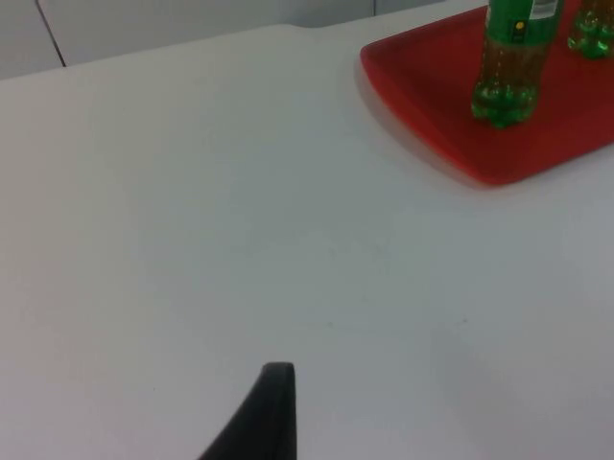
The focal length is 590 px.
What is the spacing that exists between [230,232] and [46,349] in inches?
6.79

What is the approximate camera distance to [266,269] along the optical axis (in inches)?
19.34

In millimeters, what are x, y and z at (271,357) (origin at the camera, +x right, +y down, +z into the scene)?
(-30, 87, 438)

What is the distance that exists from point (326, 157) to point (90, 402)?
305mm

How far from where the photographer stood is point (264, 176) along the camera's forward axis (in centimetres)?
56.5

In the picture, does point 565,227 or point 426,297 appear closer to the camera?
point 426,297

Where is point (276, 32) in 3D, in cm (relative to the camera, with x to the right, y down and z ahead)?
(-4.2, -25.9, 73.2)

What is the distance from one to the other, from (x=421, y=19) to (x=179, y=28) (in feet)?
0.97

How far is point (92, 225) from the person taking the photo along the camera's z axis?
534mm

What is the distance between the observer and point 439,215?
52.1 centimetres

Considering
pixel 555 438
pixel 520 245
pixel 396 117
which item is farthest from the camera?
pixel 396 117

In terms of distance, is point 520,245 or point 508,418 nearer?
point 508,418

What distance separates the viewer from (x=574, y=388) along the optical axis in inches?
16.18

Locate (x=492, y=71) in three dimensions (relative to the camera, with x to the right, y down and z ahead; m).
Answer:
(0.168, -0.157, 0.548)

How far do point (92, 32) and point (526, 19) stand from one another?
47.1cm

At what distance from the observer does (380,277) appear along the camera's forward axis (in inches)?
18.91

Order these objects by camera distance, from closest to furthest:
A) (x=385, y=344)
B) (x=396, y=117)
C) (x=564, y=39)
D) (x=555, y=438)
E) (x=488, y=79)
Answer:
(x=555, y=438) → (x=385, y=344) → (x=488, y=79) → (x=396, y=117) → (x=564, y=39)

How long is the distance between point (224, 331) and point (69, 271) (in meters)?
0.15

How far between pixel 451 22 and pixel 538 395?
0.46 meters

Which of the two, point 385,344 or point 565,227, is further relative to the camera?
point 565,227

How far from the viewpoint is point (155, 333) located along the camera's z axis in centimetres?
45.6

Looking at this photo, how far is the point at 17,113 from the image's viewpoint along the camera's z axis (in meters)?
0.65

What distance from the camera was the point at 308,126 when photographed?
2.004 ft
